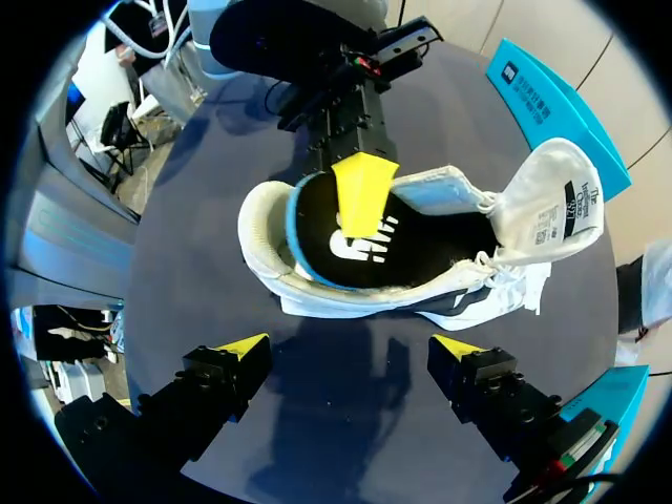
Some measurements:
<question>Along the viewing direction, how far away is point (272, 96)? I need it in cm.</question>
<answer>27.4 centimeters</answer>
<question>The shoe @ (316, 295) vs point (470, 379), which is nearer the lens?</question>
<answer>Point (470, 379)</answer>
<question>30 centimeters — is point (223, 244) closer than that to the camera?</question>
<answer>Yes</answer>
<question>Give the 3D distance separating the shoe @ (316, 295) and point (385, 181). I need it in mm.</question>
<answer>70 millimeters</answer>
